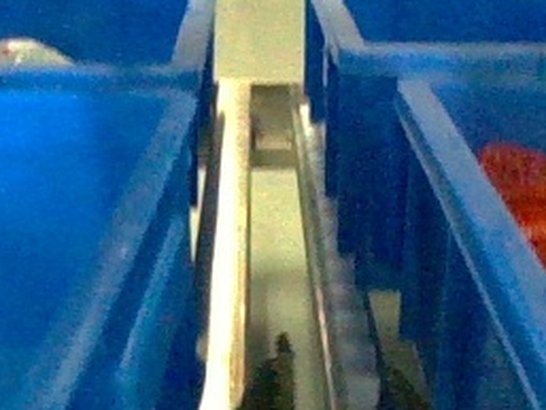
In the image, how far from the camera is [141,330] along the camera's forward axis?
0.900 ft

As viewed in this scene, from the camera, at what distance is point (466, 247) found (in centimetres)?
33.8

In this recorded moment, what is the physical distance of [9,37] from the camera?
0.987m

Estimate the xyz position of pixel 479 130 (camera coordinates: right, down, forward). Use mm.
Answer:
(124, -45, 524)

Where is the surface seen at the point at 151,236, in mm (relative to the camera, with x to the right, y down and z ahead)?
(-44, 11, 306)

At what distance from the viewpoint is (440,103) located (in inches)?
20.40

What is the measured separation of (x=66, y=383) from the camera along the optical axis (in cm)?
21.8

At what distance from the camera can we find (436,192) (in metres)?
0.394

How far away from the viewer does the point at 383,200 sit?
57.3 centimetres

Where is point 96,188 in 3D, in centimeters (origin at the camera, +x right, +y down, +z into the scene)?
(-9.6, -0.9, 45.7)

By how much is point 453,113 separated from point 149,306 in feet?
0.954

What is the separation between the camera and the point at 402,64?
525 mm

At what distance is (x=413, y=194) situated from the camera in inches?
18.50
